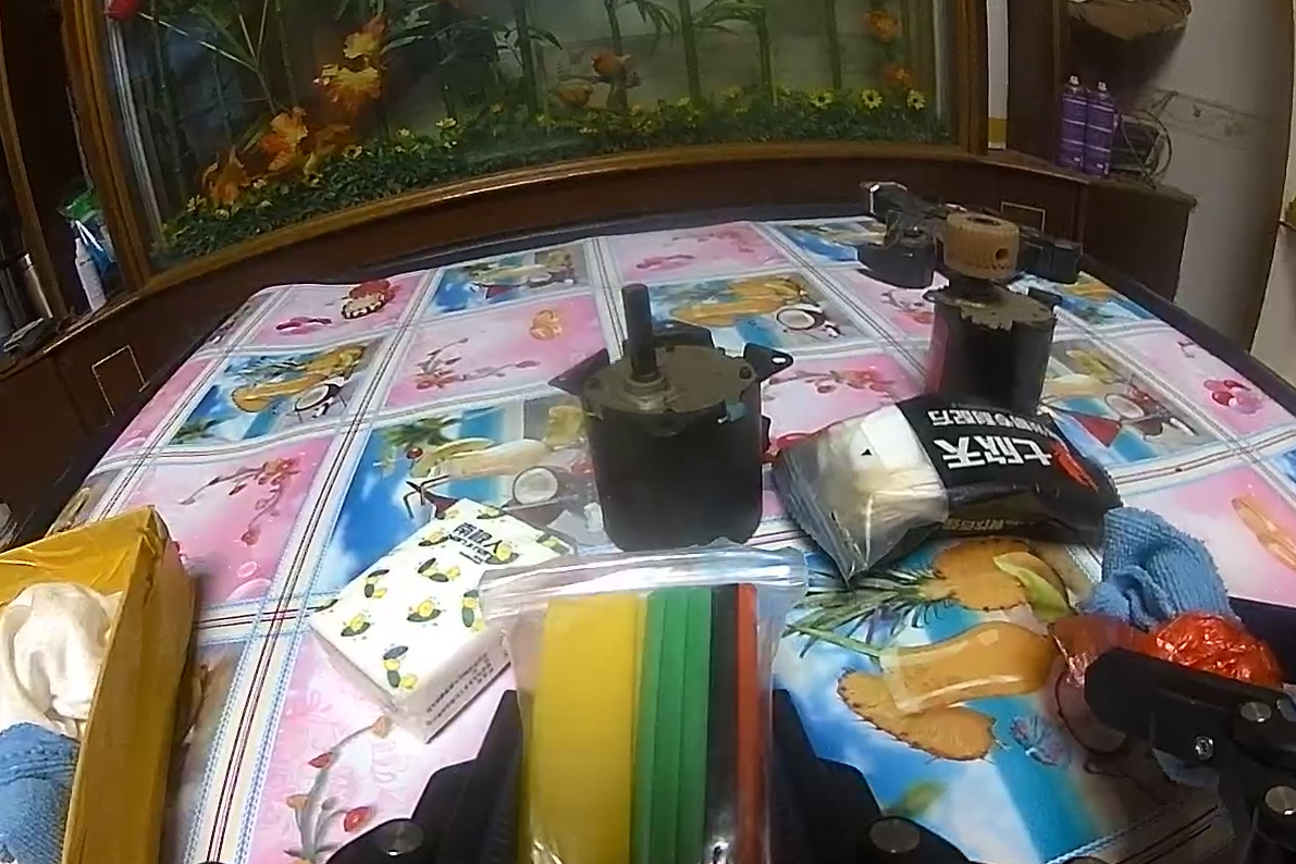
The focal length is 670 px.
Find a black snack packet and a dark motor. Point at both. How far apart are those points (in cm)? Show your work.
Black snack packet: at (953, 478), depth ≈ 19.2 cm
Dark motor: at (674, 451), depth ≈ 19.9 cm
Gap in the image plane ≈ 8.7 cm
Depth gap = 19.9 − 19.2 = 0.7 cm
Total distance = √(gap in the image plane² + depth gap²) = √(8.7² + 0.7²) = 8.7 cm
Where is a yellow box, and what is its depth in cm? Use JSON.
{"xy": [113, 669], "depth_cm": 15.1}
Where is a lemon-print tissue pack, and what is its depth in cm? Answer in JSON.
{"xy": [429, 631], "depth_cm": 17.9}
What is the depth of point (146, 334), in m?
1.095
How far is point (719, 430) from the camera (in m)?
0.199
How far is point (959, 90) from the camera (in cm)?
110.3
